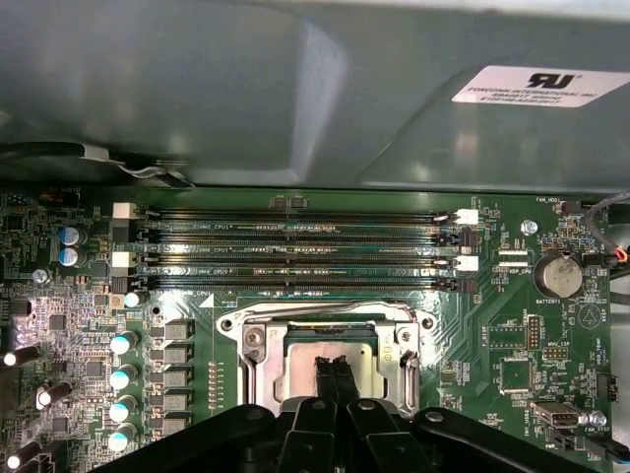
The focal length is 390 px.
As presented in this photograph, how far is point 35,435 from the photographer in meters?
0.173

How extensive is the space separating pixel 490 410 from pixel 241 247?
146mm

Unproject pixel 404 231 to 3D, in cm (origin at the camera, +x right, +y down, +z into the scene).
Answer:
(4.4, -0.6, 18.8)

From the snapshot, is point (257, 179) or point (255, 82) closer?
point (255, 82)

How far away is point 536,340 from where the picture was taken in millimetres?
194

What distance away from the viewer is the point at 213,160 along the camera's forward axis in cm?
15.6

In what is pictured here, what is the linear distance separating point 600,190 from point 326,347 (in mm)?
153

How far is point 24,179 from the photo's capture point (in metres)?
0.166

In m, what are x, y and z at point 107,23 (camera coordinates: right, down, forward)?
(-0.036, -0.039, 0.067)

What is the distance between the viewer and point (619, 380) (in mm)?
213

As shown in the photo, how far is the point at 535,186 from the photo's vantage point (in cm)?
18.5

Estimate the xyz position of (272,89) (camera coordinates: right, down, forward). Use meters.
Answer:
(-0.009, -0.036, 0.090)

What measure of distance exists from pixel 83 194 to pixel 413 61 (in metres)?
0.166

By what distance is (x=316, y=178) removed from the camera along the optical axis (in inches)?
6.76

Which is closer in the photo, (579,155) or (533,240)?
(579,155)

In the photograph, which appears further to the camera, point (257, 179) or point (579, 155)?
point (257, 179)

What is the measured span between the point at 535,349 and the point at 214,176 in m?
0.178

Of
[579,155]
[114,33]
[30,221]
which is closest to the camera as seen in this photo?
[114,33]

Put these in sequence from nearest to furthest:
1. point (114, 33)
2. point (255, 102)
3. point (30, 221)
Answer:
point (114, 33), point (255, 102), point (30, 221)

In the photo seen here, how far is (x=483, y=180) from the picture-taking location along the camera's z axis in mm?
174

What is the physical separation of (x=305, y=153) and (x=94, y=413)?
15.1cm

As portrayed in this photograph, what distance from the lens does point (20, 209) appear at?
0.176 meters

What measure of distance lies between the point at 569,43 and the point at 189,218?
155 millimetres
